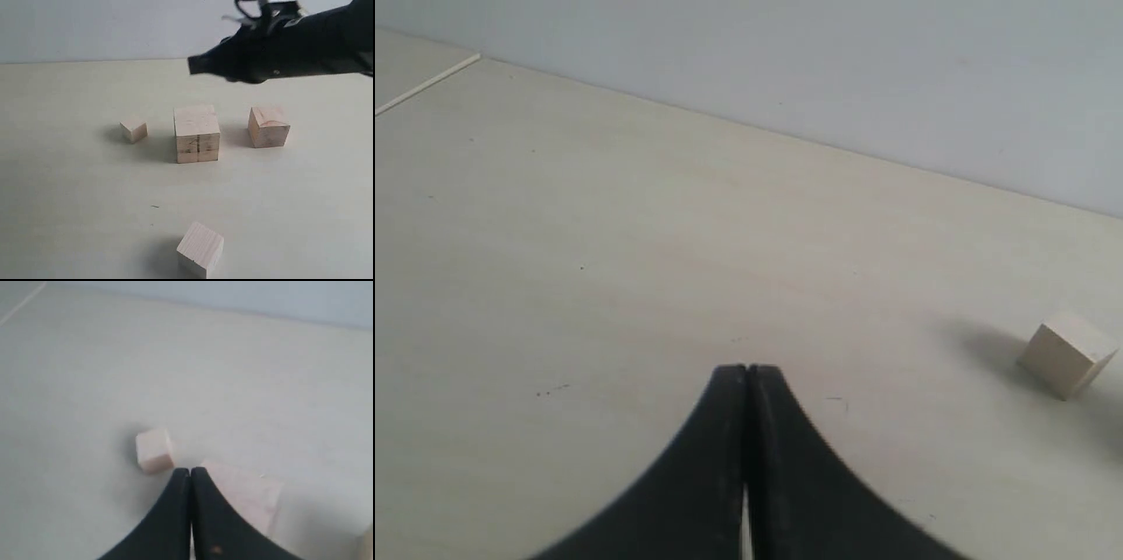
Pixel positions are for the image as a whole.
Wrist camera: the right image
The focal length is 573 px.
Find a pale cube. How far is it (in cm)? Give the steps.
Pixel: (1071, 354)
Endpoints: (1042, 381), (1091, 325)
Size in pixels = sqrt((1091 - 1042)^2 + (381 - 325)^2) = 74 px
Actual size: about 5.3 cm
Depth = focal length * actual size / size in pixels = 573 * 5.3 / 74 = 41.0 cm
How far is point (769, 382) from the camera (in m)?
0.107
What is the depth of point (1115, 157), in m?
0.625
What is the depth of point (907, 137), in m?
0.650
